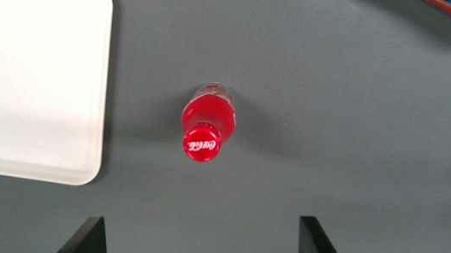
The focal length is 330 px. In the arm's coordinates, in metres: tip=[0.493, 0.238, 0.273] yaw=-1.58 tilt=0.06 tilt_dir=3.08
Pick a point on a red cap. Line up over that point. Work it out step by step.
Red cap: at (202, 144)
Spot straight below the gripper: (207, 156)
Offset right in the picture ≈ -0.004 m
Offset up in the picture ≈ 0.009 m
Picture right, in the arm's axes = (cos(yaw), sin(yaw)) = (cos(-1.58), sin(-1.58)) = (-0.009, -1.000)
Picture up, in the arm's axes = (-sin(yaw), cos(yaw)) = (1.000, -0.009)
Move = offset right * picture right + offset up * picture up = -0.004 * (-0.009, -1.000) + 0.009 * (1.000, -0.009) = (0.009, 0.004) m
Target = tip + move = (0.493, 0.238) + (0.009, 0.004) = (0.502, 0.242) m
Distance to move = sqrt(0.009^2 + 0.004^2) = 0.010 m
Already lined up (within 0.02 m)? 0.010 < 0.02, so yes
